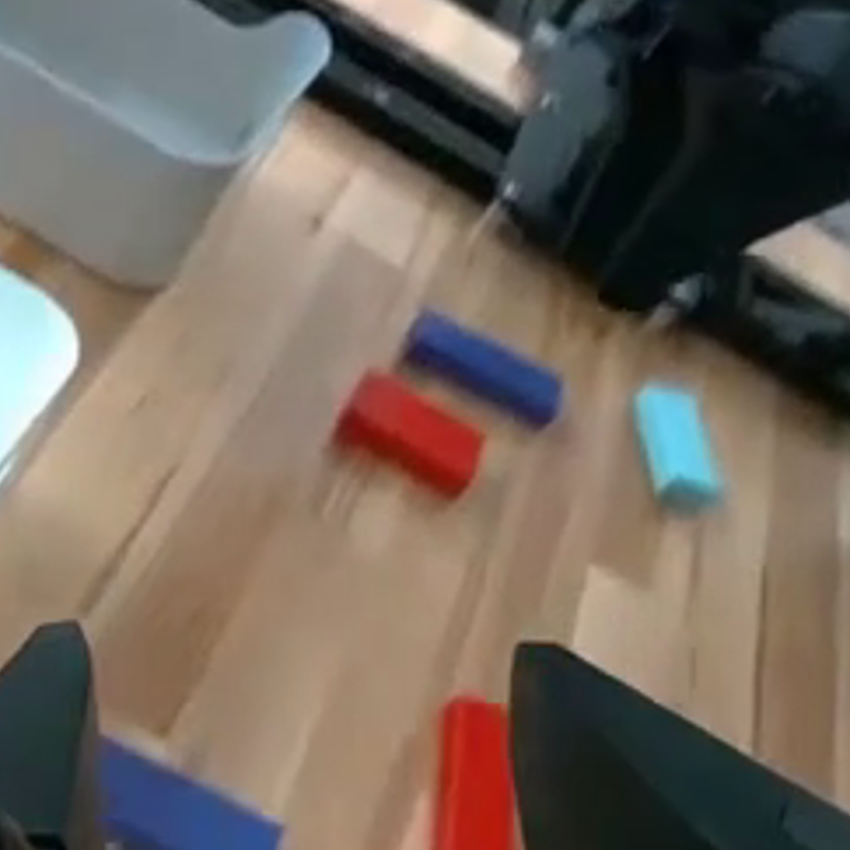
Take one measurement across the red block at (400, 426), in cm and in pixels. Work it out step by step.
Actual size ~ 6.1 cm
Edges: (352, 402), (477, 465)
Apparent size = sqrt((477 - 352)**2 + (465 - 402)**2) = 140 px
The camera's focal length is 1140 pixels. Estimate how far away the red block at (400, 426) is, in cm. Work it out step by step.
Distance from the camera = focal length * actual size / apparent size = 1140 * 6.1 / 140 = 49.7 cm
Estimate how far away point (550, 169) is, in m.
0.62
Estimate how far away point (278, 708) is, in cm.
40.0
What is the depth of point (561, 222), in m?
0.61
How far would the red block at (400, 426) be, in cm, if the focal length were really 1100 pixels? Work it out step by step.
Distance from the camera = focal length * actual size / apparent size = 1100 * 6.1 / 140 = 47.9 cm
